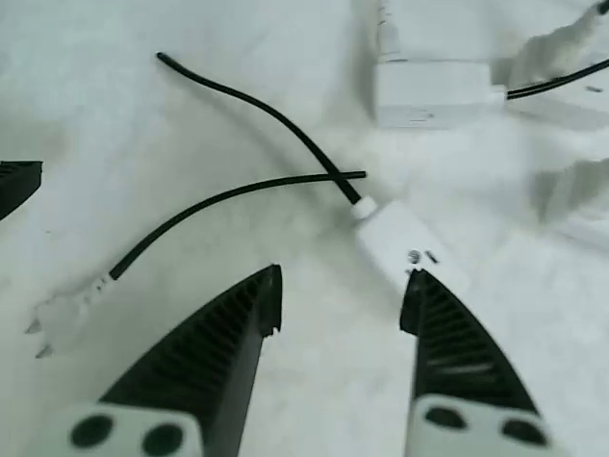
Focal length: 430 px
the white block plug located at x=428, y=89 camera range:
0.185 m
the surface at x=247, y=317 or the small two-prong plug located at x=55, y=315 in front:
the surface at x=247, y=317
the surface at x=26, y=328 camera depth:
0.203 m
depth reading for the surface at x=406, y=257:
0.190 m
